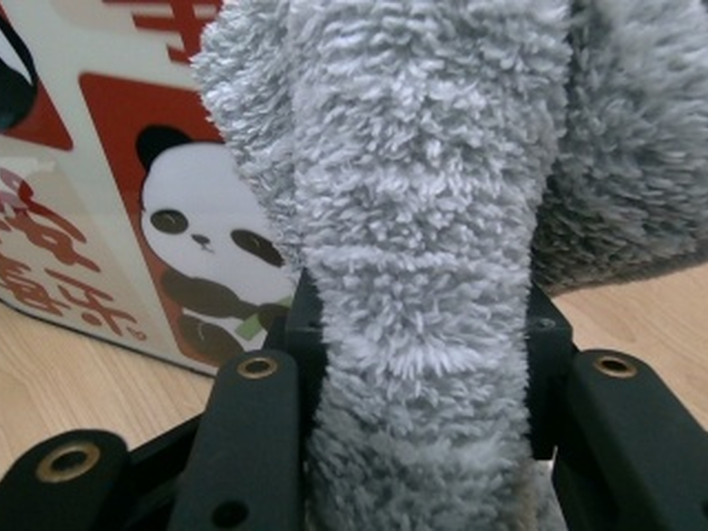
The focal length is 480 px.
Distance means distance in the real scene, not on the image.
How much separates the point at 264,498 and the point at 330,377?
0.027 meters

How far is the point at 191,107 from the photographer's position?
0.139 m

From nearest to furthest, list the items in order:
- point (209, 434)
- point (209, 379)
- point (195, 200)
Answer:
point (209, 434), point (195, 200), point (209, 379)

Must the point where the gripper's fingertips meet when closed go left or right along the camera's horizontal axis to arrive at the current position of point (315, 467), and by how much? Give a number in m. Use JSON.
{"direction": "left", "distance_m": 0.018}

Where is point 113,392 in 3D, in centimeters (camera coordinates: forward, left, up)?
(28.1, 13.9, -7.4)

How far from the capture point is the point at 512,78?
64 mm

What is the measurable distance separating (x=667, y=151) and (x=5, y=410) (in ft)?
1.142

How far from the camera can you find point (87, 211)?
0.195 meters

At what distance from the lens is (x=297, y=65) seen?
7.2 centimetres

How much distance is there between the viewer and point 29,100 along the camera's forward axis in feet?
0.523

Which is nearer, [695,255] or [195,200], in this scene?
[695,255]

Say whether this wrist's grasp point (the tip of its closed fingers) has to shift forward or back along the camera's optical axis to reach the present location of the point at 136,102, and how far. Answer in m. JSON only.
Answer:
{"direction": "forward", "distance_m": 0.033}

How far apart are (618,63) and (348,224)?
1.76 inches

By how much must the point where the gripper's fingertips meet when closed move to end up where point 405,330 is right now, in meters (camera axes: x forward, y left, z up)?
(-0.043, 0.005, -0.003)

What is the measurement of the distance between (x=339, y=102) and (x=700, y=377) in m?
0.255

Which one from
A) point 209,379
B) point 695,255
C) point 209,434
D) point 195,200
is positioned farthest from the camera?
point 209,379

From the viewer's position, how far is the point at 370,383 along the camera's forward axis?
0.232 feet

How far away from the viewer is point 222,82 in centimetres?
8.7

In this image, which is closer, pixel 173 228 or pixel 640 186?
pixel 640 186

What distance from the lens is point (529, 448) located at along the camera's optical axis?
7.6 cm

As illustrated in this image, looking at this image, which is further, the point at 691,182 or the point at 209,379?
the point at 209,379

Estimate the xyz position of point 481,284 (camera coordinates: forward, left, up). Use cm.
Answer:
(6.8, -1.8, -0.3)

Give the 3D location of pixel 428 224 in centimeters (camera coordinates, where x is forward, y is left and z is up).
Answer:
(6.7, -1.0, 0.6)

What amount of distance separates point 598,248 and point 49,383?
1.027ft

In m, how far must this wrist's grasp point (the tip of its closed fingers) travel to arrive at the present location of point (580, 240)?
0.041

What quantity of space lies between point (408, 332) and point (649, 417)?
33 mm

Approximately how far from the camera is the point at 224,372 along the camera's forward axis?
7.2cm
